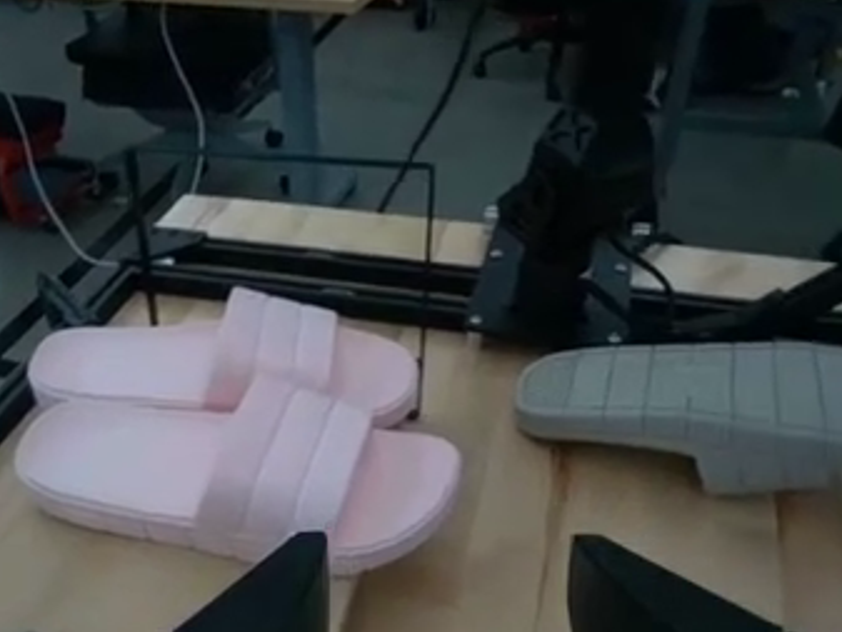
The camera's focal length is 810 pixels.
**Does a tool sliding straight from the grey slide at x=785, y=410 to the pink slide at x=186, y=365 move toward the image's right edge?
A) no B) yes**
A) no

**Would the pink slide at x=186, y=365 be cut away before the middle if you cropped the photo bit by bit from its left side?
A) yes B) no**
A) yes

**If a hand at the photo's centre retreats from the grey slide at x=785, y=410, does it go right or left?
A) left B) right**
A) left

